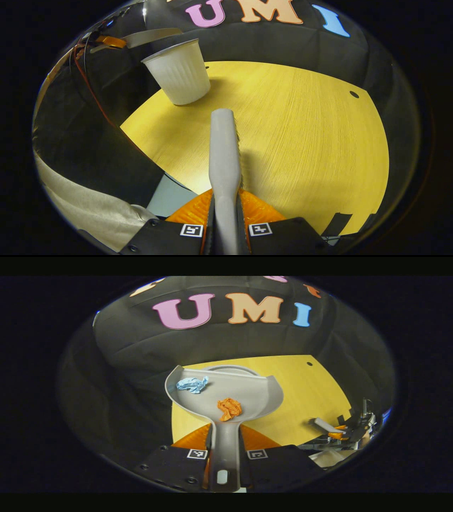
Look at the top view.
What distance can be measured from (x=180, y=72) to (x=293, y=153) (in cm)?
32.7

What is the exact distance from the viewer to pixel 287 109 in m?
0.287

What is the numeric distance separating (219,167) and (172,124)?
264 millimetres

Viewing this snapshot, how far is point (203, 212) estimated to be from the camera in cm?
8.2

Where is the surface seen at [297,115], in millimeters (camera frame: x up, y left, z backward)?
(36, -160, -270)

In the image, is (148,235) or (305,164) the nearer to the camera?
(148,235)

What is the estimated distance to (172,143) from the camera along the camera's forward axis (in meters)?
0.288

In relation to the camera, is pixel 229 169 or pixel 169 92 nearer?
pixel 229 169

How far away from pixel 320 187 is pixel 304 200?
1.55 inches

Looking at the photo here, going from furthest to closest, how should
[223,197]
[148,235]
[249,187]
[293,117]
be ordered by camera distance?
1. [293,117]
2. [249,187]
3. [223,197]
4. [148,235]

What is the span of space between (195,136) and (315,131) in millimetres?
260

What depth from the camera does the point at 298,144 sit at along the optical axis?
22.1cm

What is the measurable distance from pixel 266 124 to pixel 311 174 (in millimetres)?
145

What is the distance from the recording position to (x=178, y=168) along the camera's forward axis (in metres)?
0.239

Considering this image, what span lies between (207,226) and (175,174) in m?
0.189

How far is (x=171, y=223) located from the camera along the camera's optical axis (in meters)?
0.058

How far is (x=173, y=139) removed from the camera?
0.964 feet

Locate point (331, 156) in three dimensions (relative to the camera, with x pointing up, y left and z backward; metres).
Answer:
(-0.051, -0.201, -0.187)

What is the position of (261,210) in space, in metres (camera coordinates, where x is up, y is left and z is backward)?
(-0.073, -0.029, -0.083)

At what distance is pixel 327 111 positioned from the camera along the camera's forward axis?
0.860 feet

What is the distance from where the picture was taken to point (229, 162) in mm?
114

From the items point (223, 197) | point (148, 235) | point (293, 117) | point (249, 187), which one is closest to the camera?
point (148, 235)

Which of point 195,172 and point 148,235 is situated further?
point 195,172
